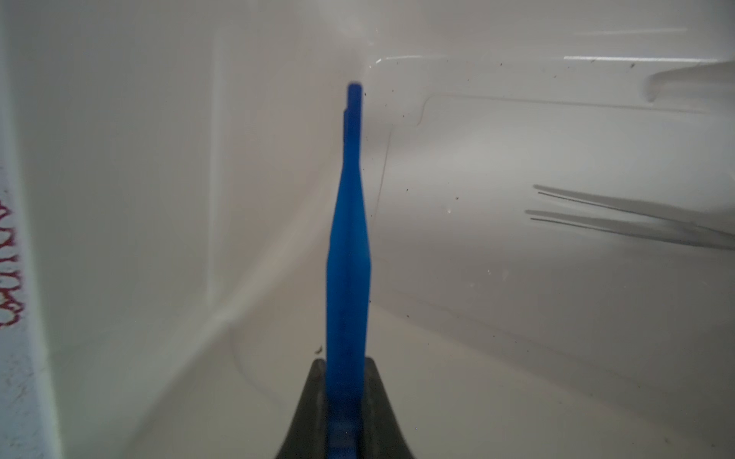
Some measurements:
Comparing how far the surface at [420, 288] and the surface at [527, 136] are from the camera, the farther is the surface at [420, 288].
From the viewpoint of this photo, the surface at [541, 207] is 16.0cm away.
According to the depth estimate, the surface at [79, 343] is 9.0cm from the camera.
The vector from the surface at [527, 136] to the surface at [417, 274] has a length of 11.3cm.
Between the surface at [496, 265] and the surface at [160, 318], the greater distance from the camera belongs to the surface at [496, 265].
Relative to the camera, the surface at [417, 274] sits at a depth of 20.2cm.
